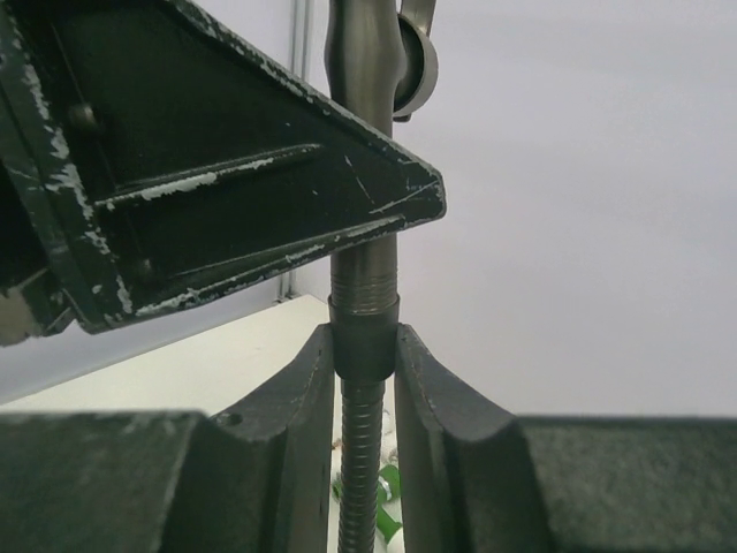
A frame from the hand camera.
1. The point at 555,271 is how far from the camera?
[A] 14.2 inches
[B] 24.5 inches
[B] 24.5 inches
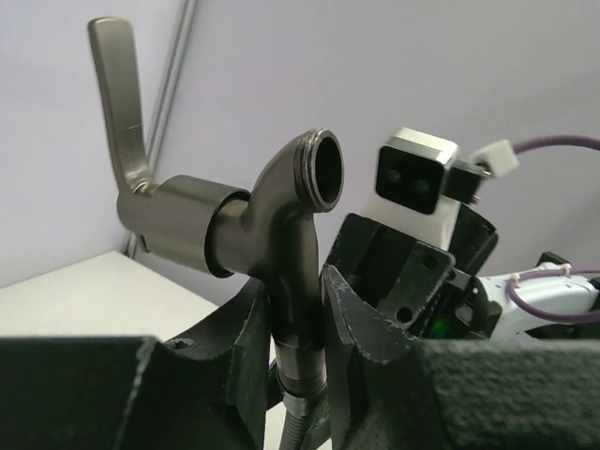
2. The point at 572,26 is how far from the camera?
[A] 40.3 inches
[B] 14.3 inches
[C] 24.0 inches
[C] 24.0 inches
